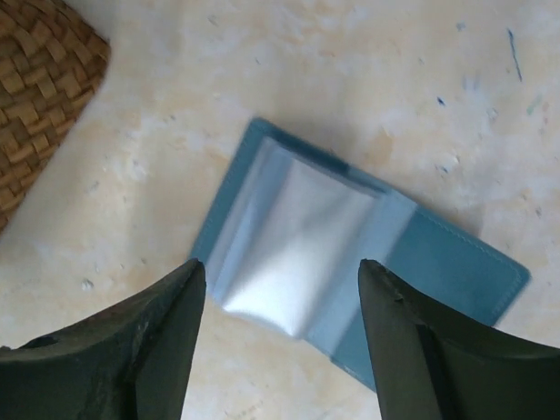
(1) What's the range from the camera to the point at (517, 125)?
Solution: The point at (517, 125) sits about 18.9 centimeters away.
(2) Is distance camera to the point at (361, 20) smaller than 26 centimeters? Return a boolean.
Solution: True
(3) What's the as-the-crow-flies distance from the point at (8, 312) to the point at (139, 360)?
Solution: Somewhere around 24.0 centimeters.
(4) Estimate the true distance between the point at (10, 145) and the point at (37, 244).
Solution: About 8.0 centimeters apart.
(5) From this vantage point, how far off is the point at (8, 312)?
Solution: Roughly 26.6 centimeters.
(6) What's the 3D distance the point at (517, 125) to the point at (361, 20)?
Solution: 9.3 centimeters or so.
